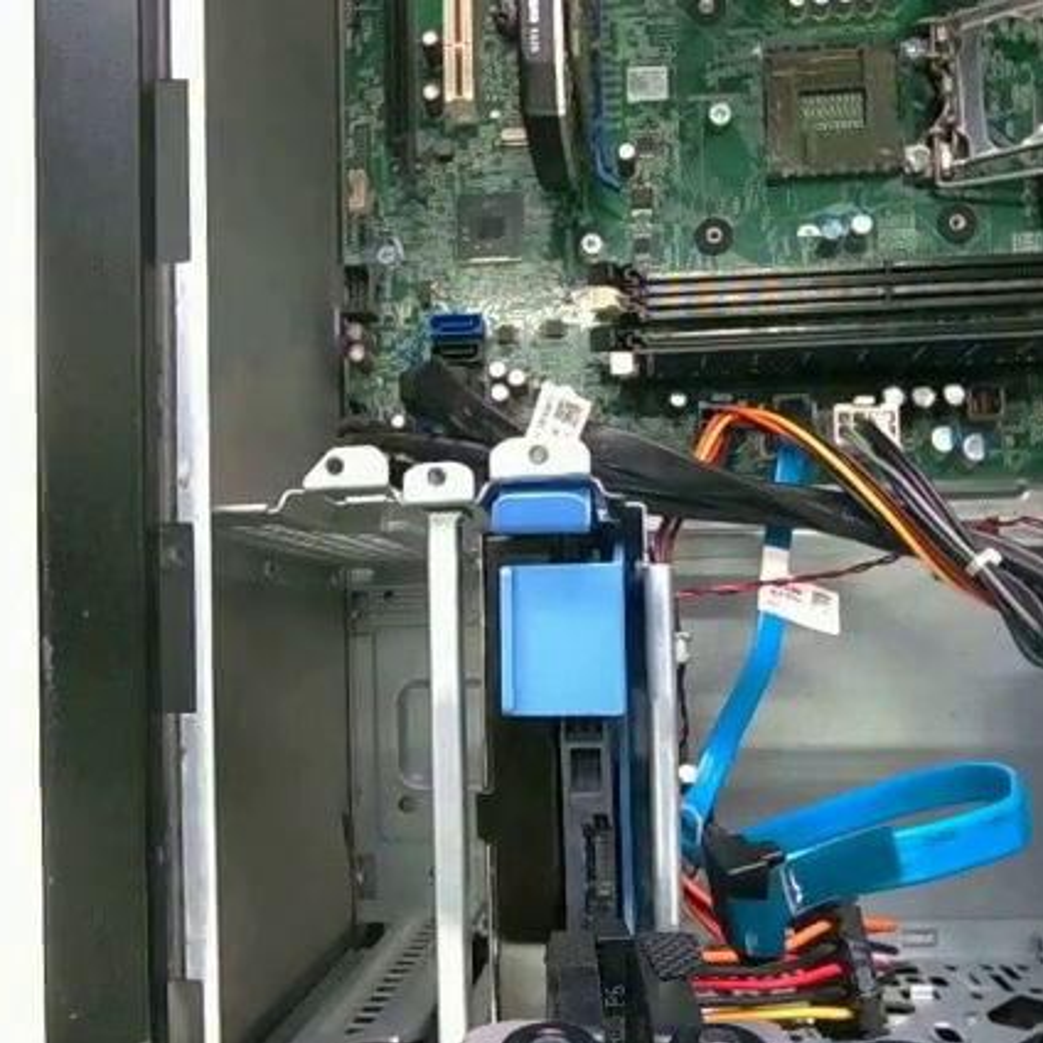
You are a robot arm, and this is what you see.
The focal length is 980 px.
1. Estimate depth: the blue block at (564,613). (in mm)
The camera is separated from the blue block at (564,613) by 168 mm.
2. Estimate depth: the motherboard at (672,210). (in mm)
The camera is separated from the motherboard at (672,210) by 309 mm.
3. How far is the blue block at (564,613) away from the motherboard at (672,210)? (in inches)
The segment joining the blue block at (564,613) and the motherboard at (672,210) has a length of 8 in.
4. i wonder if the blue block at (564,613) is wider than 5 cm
no
